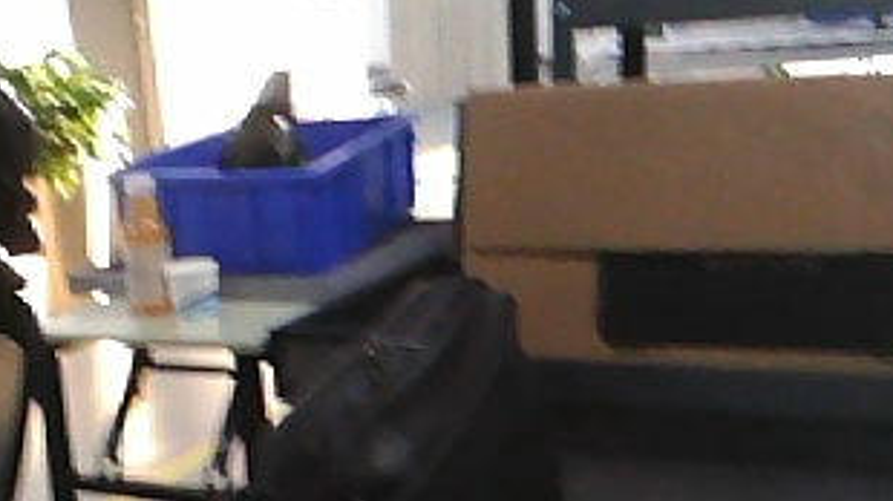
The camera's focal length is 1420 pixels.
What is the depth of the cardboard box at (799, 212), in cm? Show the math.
Actual size ≈ 21.3 cm
Endpoints: (799, 82), (799, 367)
Size in pixels = 367 − 82 = 285 px
Depth = focal length × actual size ÷ size in pixels = 1420 × 21.3 ÷ 285 = 106.1 cm
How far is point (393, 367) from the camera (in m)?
0.887
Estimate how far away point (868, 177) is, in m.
1.008
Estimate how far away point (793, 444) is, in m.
1.060
